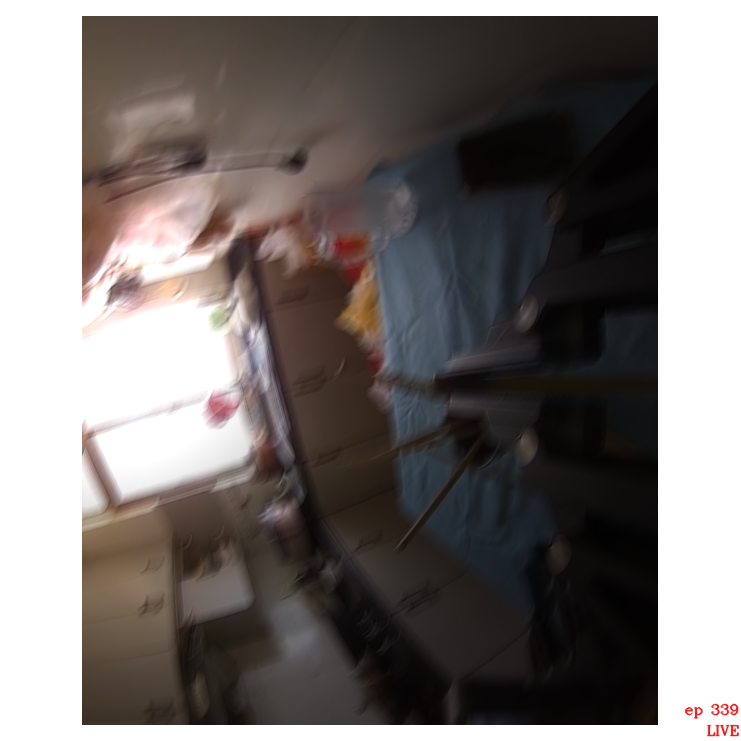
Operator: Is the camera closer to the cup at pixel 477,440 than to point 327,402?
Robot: Yes.
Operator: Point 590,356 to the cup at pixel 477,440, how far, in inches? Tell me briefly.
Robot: About 11.9 inches apart.
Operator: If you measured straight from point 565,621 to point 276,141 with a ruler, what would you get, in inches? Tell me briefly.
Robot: 29.7 inches or so.
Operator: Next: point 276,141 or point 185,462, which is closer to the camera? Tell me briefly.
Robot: Point 276,141.
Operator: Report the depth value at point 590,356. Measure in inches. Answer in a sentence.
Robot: It's 2.6 inches away.
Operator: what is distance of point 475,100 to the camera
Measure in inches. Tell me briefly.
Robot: 16.9 inches, roughly.
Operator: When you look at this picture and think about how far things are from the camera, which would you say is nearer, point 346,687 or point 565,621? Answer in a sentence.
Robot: I'd say point 565,621.
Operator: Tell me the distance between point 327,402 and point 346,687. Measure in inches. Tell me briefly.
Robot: Estimated: 56.8 inches.
